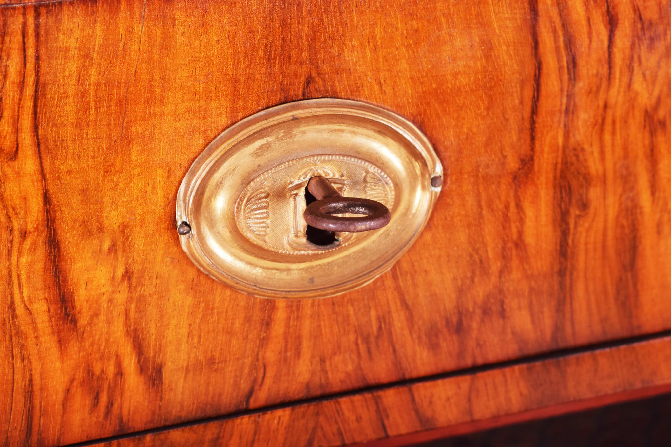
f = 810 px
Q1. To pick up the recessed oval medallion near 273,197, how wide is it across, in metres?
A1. 0.070

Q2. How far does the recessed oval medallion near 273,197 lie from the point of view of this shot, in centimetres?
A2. 21.2

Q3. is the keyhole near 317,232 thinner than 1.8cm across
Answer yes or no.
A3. Yes

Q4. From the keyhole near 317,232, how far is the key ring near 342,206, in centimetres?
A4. 2.5

